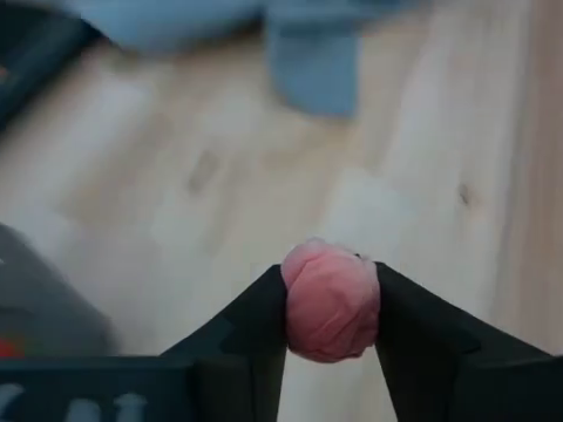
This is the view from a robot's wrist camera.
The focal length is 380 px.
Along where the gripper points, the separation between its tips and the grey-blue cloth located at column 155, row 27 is 21.0 centimetres.
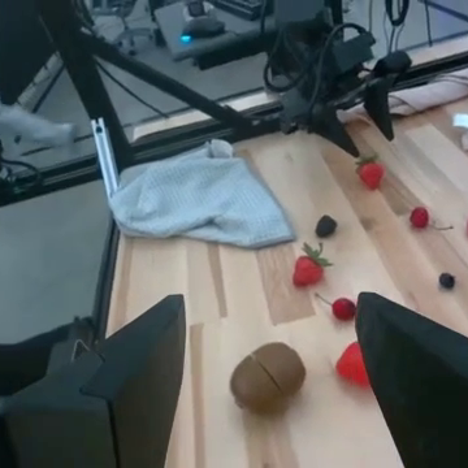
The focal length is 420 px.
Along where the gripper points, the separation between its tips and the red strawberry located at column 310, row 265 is 31.6 centimetres.
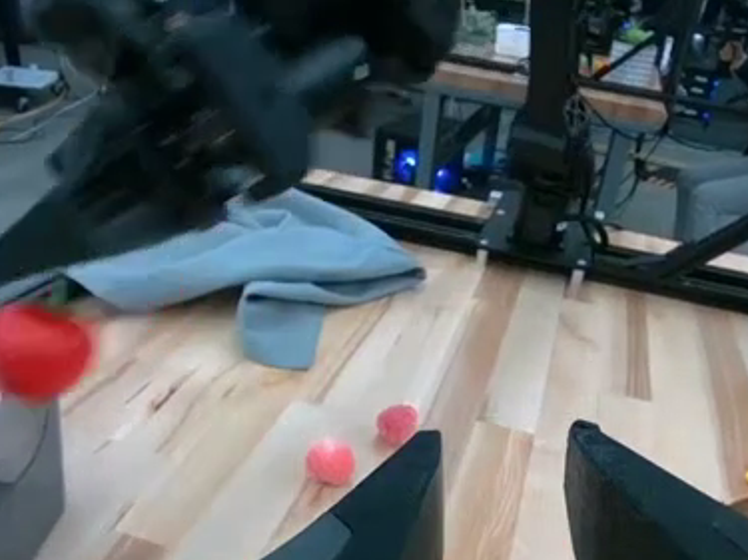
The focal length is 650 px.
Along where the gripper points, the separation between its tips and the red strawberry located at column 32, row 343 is 12.6 centimetres.
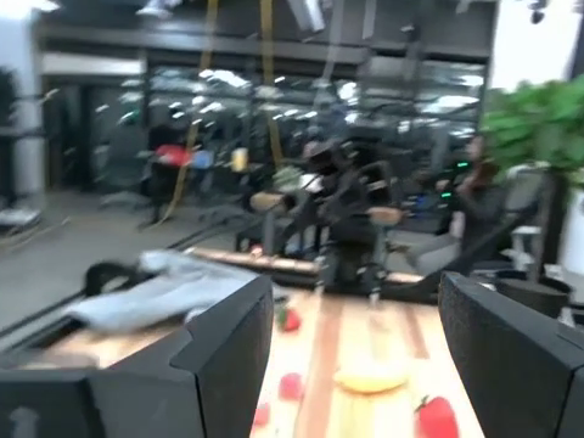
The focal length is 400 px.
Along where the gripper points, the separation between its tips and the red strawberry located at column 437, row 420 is 20.7 centimetres.
